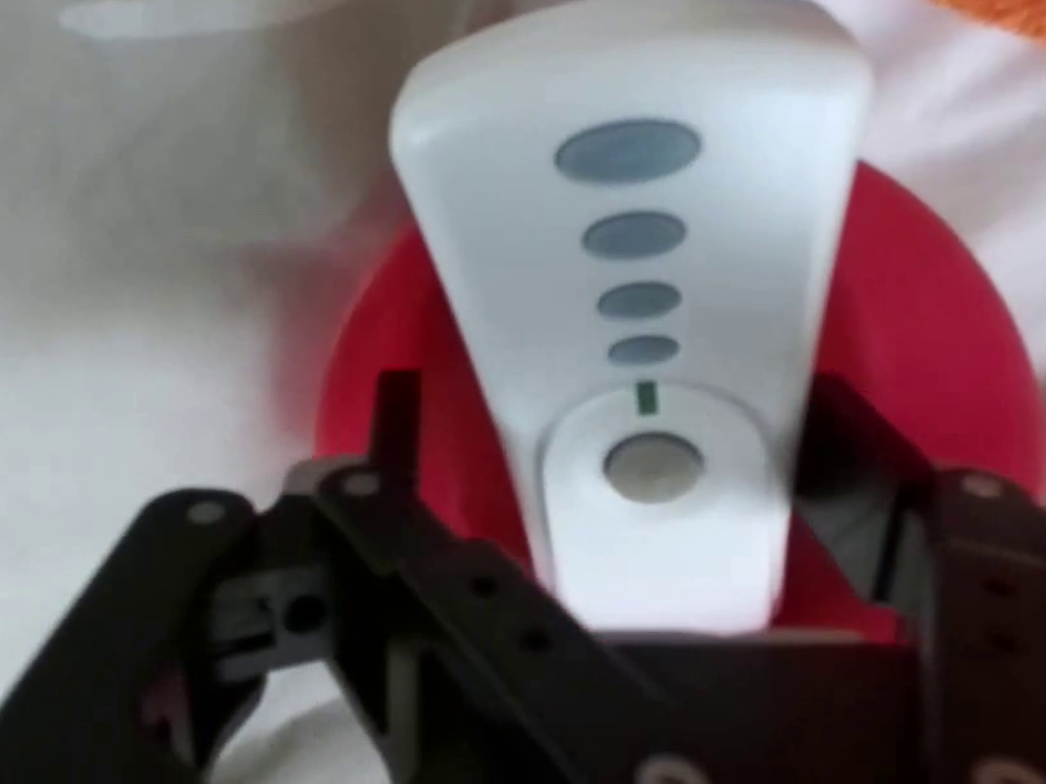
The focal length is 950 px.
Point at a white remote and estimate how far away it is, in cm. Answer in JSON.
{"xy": [627, 230], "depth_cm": 11.8}
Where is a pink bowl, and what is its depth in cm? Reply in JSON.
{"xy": [952, 332], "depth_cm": 15.5}
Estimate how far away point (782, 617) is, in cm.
17.8
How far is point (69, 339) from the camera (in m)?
0.159
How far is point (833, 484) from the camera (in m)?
0.148
